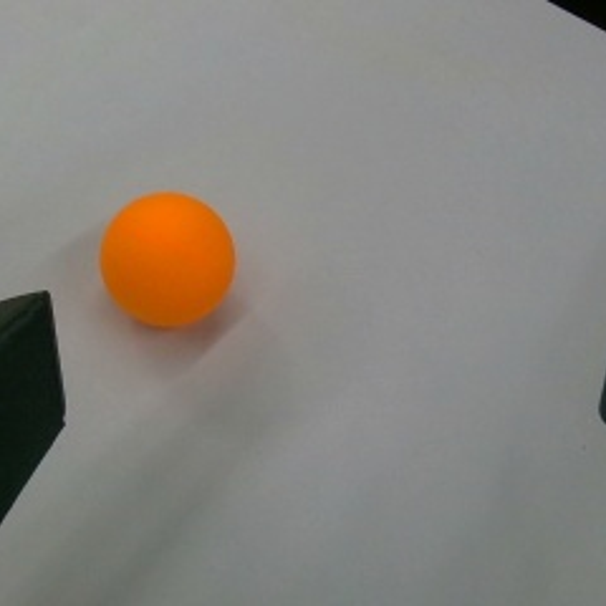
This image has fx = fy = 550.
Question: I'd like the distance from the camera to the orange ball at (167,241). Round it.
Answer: Approx. 16 cm

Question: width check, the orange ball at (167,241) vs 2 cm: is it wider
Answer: Yep

